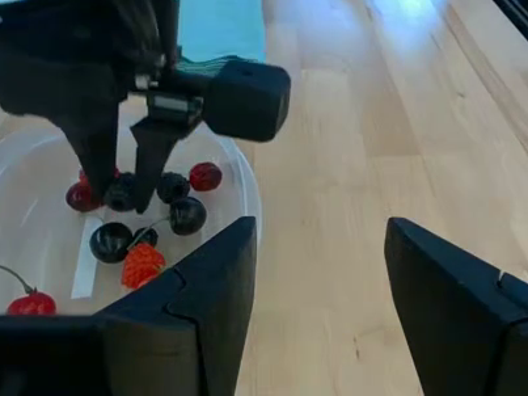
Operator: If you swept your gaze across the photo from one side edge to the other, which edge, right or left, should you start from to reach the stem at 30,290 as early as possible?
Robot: left
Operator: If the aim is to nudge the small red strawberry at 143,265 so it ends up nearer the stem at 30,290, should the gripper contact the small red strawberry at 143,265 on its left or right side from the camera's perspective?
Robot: right
